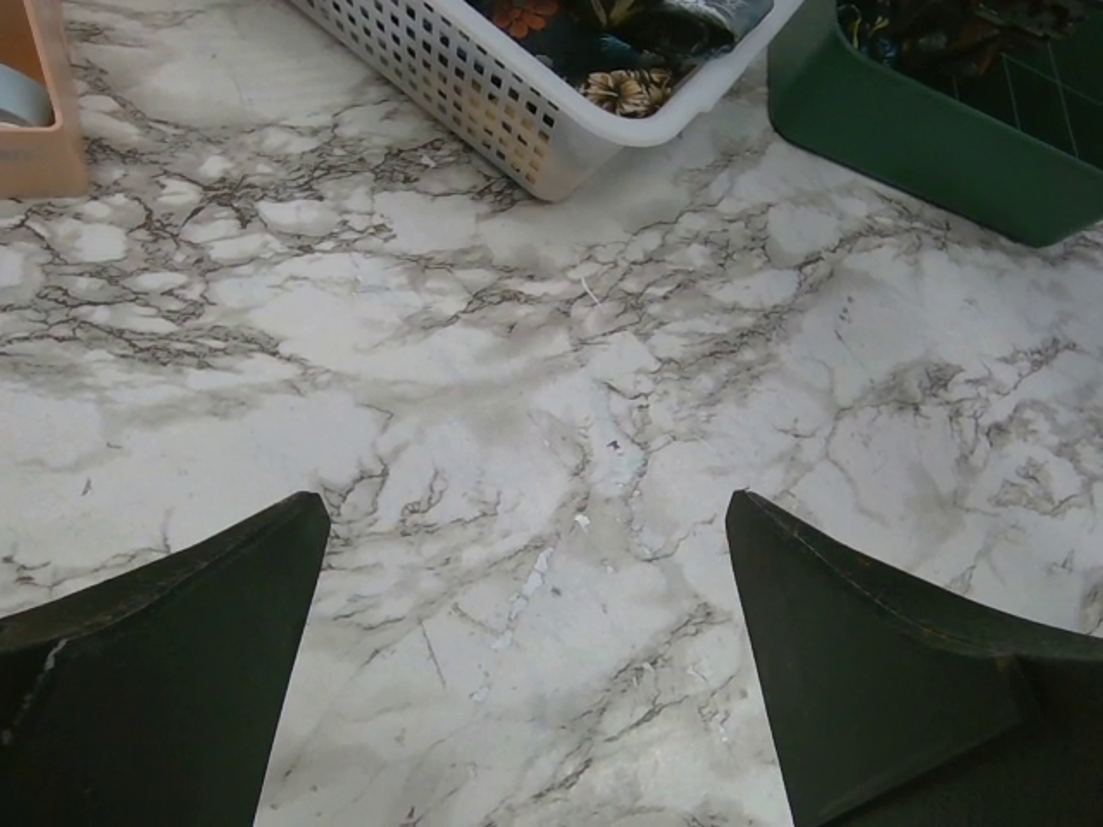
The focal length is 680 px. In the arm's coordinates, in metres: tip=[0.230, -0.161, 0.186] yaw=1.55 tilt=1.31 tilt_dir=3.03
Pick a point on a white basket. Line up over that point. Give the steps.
White basket: pixel (438, 50)
Spot straight below the gripper: (408, 616)
Error right in the image ≈ -0.021 m (measured parallel to the ground, though from here the point appears right of the landing spot)
Error up in the image ≈ 0.263 m
Image right, in the arm's axes = (cos(yaw), sin(yaw)) = (cos(1.55), sin(1.55)) = (0.021, 1.000)
Image up, in the arm's axes = (-sin(yaw), cos(yaw)) = (-1.000, 0.021)
Move = error right × image right + error up × image up = -0.021 × (0.021, 1.000) + 0.263 × (-1.000, 0.021) = (-0.263, -0.015) m
Target = tip + move = (0.230, -0.161) + (-0.263, -0.015) = (-0.033, -0.176) m
Distance to move = √((-0.263)² + (-0.015)²) = 0.263 m
Lined up before the move (within 0.02 m)? 0.263 ≥ 0.02, so no
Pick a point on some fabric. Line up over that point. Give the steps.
Fabric: pixel (623, 52)
Spot straight below the gripper: (408, 616)
Error right in the image ≈ 0.061 m
Error up in the image ≈ 0.249 m
Image right, in the arm's axes = (cos(yaw), sin(yaw)) = (cos(1.55), sin(1.55)) = (0.021, 1.000)
Image up, in the arm's axes = (-sin(yaw), cos(yaw)) = (-1.000, 0.021)
Move = error right × image right + error up × image up = 0.061 × (0.021, 1.000) + 0.249 × (-1.000, 0.021) = (-0.248, 0.066) m
Target = tip + move = (0.230, -0.161) + (-0.248, 0.066) = (-0.018, -0.095) m
Distance to move = √((-0.248)² + 0.066²) = 0.257 m
Lined up before the move (within 0.02 m)? 0.257 ≥ 0.02, so no
